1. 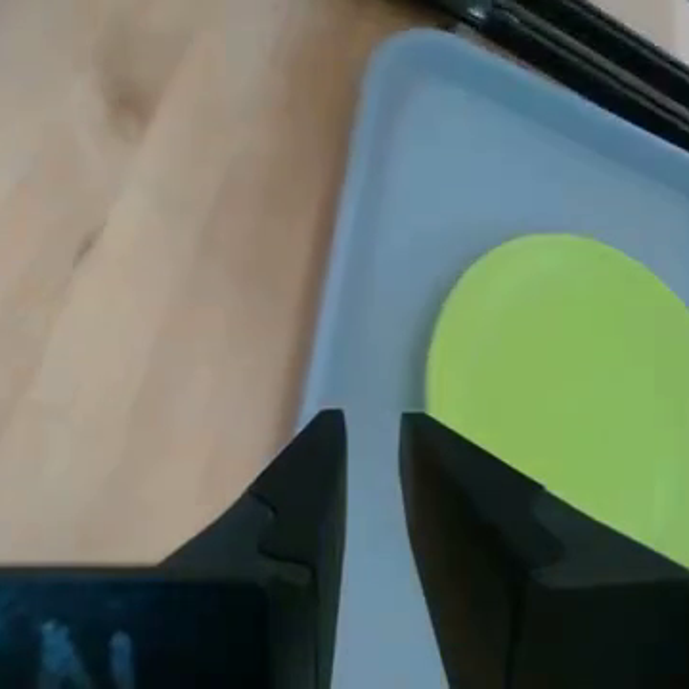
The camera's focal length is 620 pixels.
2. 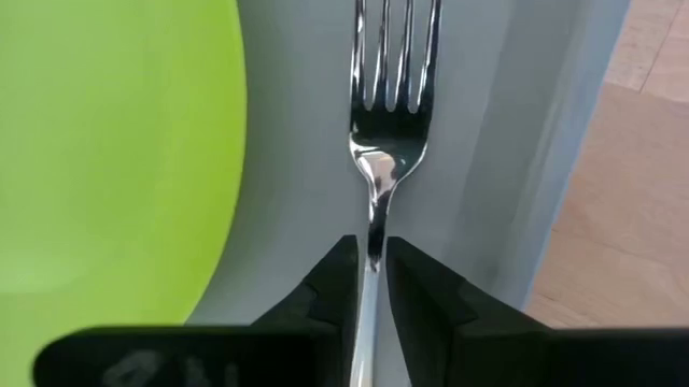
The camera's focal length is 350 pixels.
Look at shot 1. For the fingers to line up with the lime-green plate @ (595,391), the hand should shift 6.8 in to the right.
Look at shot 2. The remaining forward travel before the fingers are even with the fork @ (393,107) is 0.6 in.
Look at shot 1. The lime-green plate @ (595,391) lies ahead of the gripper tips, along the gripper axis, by 10.7 in.
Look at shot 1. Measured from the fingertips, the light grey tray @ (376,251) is 11.0 in away.
